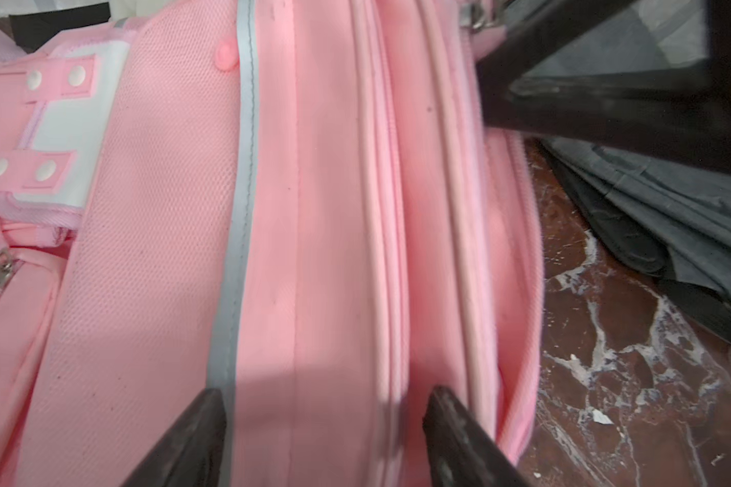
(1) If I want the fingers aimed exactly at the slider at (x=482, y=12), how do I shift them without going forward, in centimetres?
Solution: 5 centimeters right, 9 centimeters up
